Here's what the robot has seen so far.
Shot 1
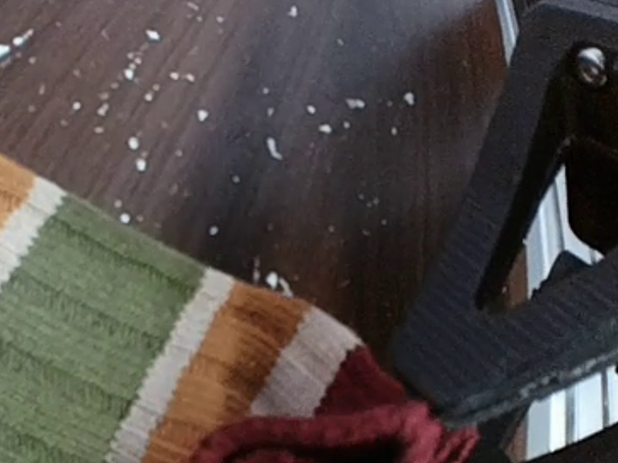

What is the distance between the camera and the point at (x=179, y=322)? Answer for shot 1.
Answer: 102 mm
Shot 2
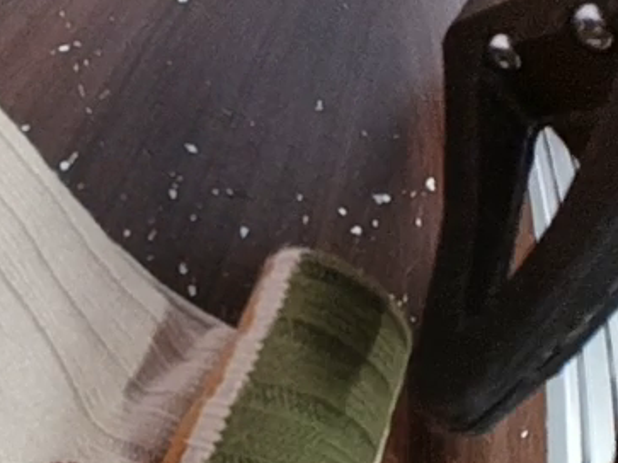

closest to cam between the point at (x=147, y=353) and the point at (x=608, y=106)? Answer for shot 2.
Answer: the point at (x=608, y=106)
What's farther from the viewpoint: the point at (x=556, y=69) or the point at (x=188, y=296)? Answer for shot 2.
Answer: the point at (x=188, y=296)
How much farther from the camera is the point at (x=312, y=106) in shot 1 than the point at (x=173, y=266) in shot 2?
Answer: 37 mm
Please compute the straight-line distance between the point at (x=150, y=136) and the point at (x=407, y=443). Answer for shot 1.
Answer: 93 mm
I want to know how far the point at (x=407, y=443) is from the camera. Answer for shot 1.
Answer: 74 mm
